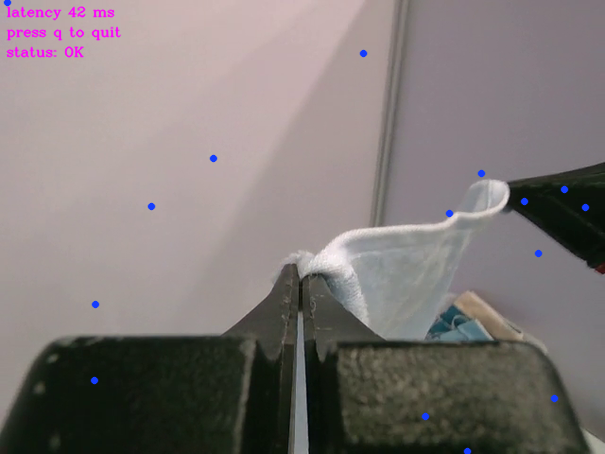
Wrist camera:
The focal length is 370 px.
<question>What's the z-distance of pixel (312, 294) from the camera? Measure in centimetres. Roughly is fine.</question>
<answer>11 cm</answer>
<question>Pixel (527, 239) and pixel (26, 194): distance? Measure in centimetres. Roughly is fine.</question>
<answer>94 cm</answer>
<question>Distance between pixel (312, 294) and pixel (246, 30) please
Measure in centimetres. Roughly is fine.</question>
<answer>68 cm</answer>
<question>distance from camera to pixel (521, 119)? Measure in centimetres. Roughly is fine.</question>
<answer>75 cm</answer>
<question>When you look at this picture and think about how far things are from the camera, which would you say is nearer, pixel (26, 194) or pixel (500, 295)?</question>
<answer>pixel (26, 194)</answer>
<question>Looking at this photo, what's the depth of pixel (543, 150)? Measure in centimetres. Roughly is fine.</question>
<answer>73 cm</answer>
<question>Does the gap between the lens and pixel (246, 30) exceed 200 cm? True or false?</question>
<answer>false</answer>
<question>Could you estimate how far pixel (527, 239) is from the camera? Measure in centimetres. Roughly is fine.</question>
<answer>80 cm</answer>
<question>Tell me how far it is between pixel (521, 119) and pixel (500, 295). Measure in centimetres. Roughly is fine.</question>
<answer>41 cm</answer>
